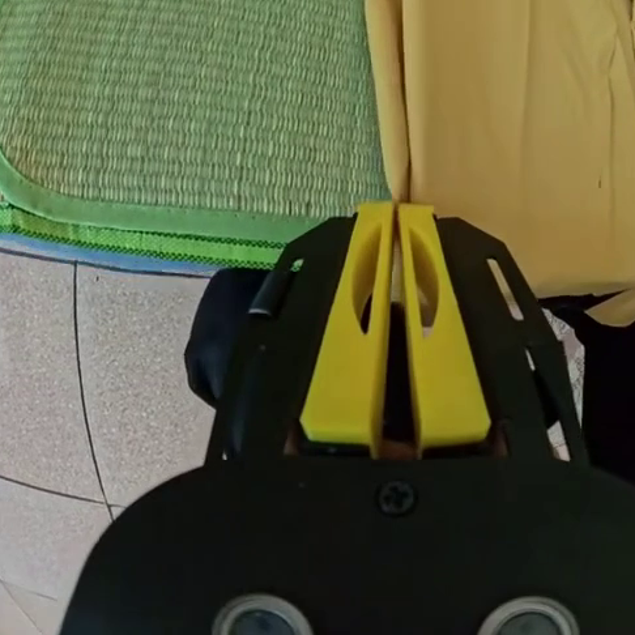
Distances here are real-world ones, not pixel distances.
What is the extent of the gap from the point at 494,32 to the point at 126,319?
3.152ft

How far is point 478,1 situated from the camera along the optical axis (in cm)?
20.3

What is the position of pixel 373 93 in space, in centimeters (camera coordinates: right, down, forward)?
(3.4, -15.2, 21.8)

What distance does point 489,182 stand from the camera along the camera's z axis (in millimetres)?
248

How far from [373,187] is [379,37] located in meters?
0.108

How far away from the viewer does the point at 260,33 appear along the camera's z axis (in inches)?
7.52

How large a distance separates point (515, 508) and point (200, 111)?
0.237 meters

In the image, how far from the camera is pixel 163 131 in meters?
0.197

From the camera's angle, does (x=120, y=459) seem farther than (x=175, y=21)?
Yes

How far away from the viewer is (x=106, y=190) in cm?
20.0

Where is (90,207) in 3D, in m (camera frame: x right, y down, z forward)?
(-0.143, -0.058, 0.202)

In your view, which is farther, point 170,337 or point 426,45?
point 170,337

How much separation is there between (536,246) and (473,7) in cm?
21.8

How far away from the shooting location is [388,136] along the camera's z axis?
0.713 feet

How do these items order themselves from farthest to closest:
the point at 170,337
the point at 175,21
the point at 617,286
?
the point at 170,337 > the point at 617,286 > the point at 175,21

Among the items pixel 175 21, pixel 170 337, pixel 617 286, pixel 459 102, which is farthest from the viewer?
pixel 170 337

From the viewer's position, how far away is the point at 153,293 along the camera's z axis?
2.913ft

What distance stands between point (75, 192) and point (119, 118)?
5.3cm

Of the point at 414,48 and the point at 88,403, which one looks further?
the point at 88,403

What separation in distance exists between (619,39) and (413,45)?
1.069 ft

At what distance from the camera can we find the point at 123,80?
18.3 cm

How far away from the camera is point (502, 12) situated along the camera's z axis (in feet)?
0.692

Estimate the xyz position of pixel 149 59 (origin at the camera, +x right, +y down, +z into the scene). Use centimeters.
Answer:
(-11.4, -14.9, 18.2)
